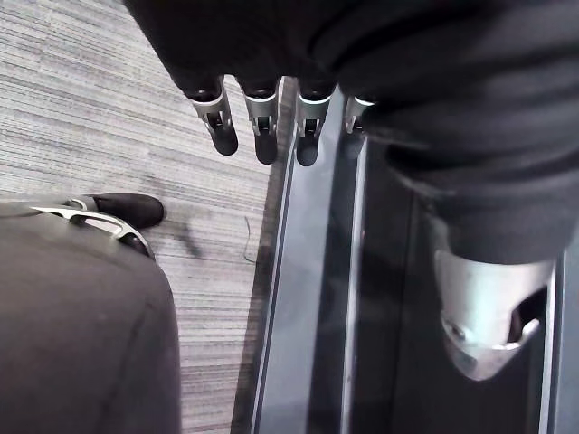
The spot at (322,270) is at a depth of 0.545 m.
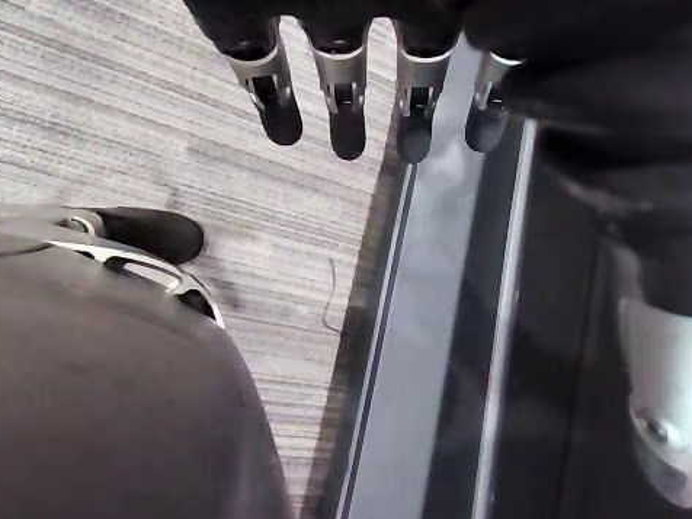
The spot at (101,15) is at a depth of 0.550 m.
